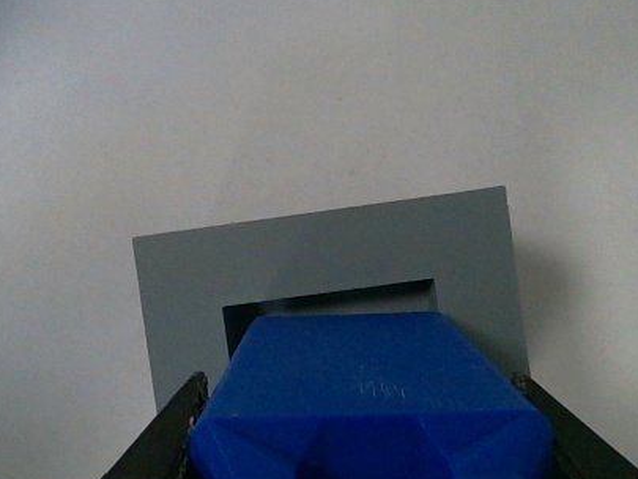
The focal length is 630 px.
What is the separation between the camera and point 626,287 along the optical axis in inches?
8.93

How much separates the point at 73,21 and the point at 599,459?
22.6cm

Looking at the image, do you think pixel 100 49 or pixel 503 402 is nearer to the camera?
pixel 503 402

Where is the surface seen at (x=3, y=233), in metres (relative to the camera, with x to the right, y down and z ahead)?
(-0.117, -0.002, 0.227)

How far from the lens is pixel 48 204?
0.227 meters

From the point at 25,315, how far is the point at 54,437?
0.150 feet

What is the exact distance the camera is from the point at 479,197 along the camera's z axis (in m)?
0.146

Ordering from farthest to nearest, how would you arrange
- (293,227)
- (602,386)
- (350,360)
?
(602,386), (293,227), (350,360)

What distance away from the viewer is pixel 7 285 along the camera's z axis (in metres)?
0.226

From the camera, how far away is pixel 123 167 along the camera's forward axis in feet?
0.747

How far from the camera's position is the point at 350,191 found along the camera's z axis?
0.227m

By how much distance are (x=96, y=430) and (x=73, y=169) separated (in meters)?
0.097

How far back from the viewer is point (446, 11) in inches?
9.07

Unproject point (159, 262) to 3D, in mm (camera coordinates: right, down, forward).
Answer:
(-37, 5, 144)

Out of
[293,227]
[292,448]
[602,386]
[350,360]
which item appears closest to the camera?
[292,448]

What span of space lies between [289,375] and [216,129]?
154 millimetres

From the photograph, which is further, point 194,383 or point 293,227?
point 293,227

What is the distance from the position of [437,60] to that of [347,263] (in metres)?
0.116

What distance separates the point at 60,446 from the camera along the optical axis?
0.224 meters

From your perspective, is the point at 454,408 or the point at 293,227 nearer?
the point at 454,408

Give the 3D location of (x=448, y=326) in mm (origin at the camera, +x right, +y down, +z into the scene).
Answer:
(25, 17, 122)

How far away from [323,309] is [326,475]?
0.075 m

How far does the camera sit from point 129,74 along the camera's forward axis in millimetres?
229
